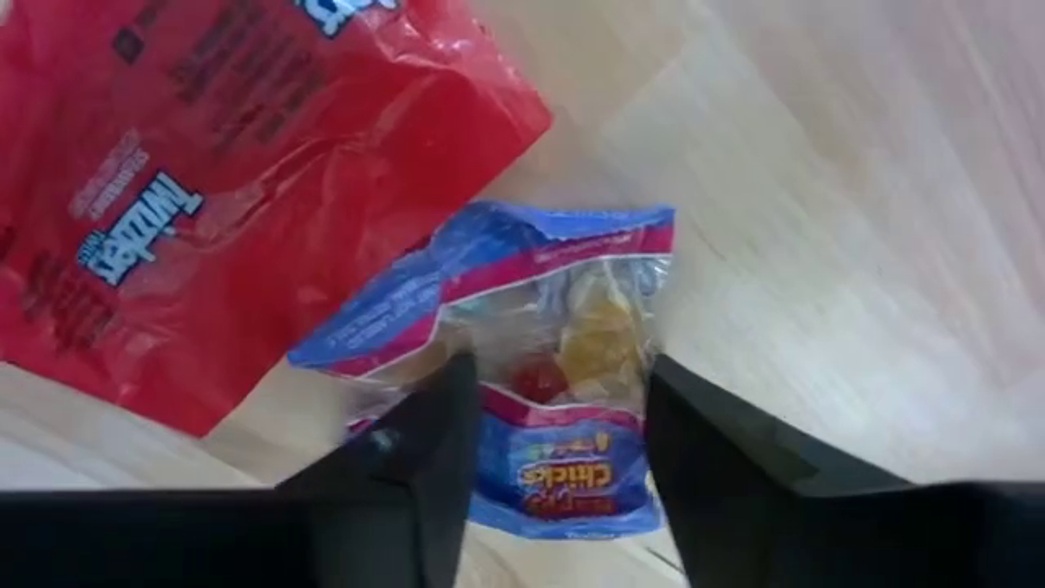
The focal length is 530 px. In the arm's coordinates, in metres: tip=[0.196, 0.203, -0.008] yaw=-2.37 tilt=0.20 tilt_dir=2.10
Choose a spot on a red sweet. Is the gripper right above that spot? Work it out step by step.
Red sweet: pixel (539, 378)
Spot straight below the gripper: (572, 382)
Gap right in the image ≈ -0.006 m
Gap up in the image ≈ 0.007 m
Image right, in the arm's axes = (cos(yaw), sin(yaw)) = (cos(-2.37), sin(-2.37)) = (-0.717, -0.697)
Image up, in the arm's axes = (-sin(yaw), cos(yaw)) = (0.697, -0.717)
Move = gap right × image right + gap up × image up = -0.006 × (-0.717, -0.697) + 0.007 × (0.697, -0.717) = (0.009, -0.001) m
Target = tip + move = (0.196, 0.203) + (0.009, -0.001) = (0.205, 0.202) m
Length of the move = √(0.009² + (-0.001)²) = 0.009 m
Lined up (within 0.02 m)? 0.009 < 0.02, so yes
